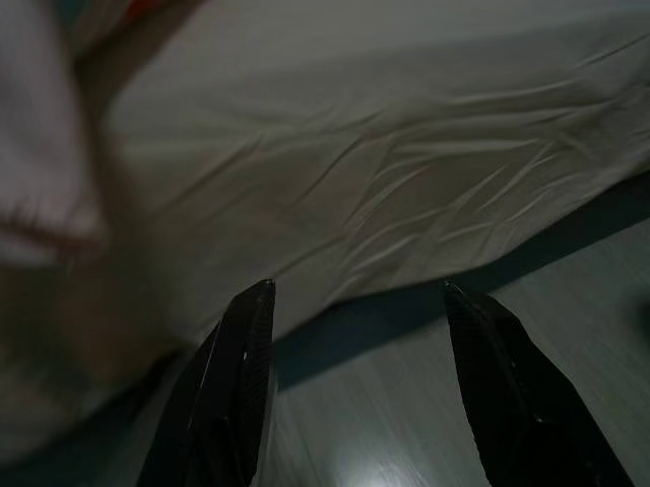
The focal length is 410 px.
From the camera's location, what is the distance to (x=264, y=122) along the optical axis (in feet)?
0.745

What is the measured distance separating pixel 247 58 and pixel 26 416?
0.917ft

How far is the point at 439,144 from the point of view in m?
0.282

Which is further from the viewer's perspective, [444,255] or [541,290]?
[541,290]

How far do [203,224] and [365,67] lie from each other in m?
0.133

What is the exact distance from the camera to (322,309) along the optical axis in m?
0.358

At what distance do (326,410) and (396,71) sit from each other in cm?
44.9

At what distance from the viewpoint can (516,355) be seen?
0.079m

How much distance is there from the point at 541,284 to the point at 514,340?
64.0 cm

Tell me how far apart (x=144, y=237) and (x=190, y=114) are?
7.3cm

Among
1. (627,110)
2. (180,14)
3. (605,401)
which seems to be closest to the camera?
(180,14)

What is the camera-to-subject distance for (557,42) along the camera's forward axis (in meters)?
0.290

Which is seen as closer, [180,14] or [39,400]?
[180,14]

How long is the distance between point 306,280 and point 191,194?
125 mm

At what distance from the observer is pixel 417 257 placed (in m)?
0.358

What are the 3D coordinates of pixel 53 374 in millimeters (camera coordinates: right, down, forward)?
(-178, 89, 266)

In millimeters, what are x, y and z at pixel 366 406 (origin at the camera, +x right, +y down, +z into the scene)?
(54, 225, 549)

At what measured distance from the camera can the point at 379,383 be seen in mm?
569

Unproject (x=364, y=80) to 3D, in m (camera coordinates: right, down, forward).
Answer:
(0.023, -0.094, 0.244)

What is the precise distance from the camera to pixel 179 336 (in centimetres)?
29.8

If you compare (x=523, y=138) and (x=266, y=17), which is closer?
(x=266, y=17)

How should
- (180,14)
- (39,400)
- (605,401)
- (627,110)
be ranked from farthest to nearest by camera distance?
(605,401) > (627,110) > (39,400) > (180,14)

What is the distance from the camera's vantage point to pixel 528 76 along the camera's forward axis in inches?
11.37
